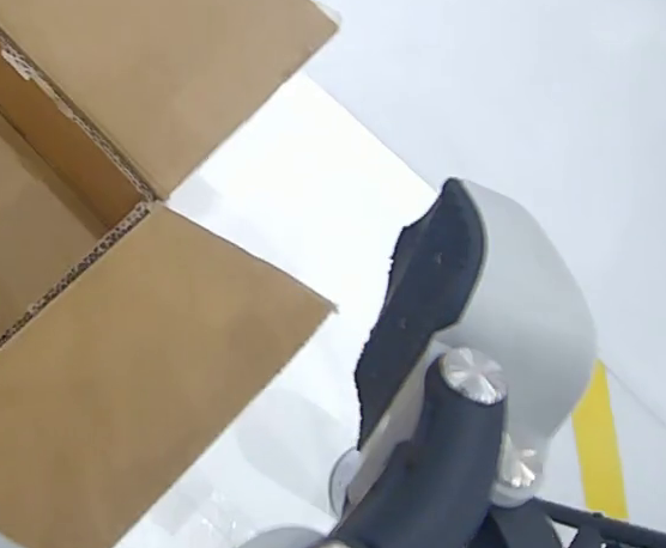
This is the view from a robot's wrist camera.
Question: Need to know how much deeper the surface at (472, 150) is than the surface at (40, 498).
1) 2.2 m 2) 1.2 m 3) 0.6 m 4) 4.2 m
Answer: 2

Question: How far from the camera would you say the surface at (357, 302) is?
1) 0.3 m 2) 0.1 m 3) 0.5 m
Answer: 3

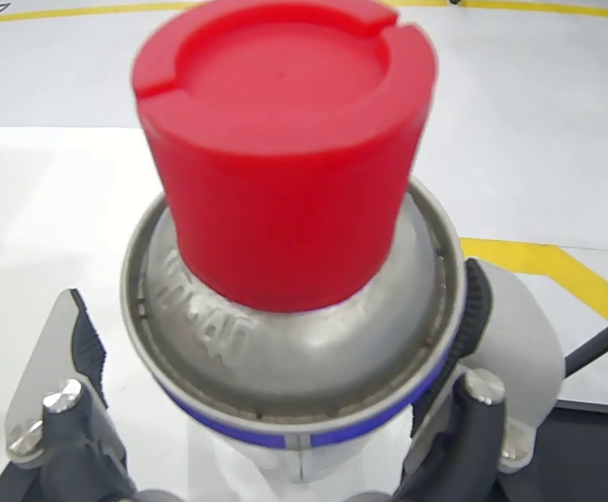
Question: Need to know how much deeper the surface at (86, 68) is than the surface at (94, 284).
1) 1.4 m 2) 2.9 m
Answer: 1

Question: How far from the camera would you say the surface at (599, 115) is?
1) 1.3 m 2) 0.6 m
Answer: 1

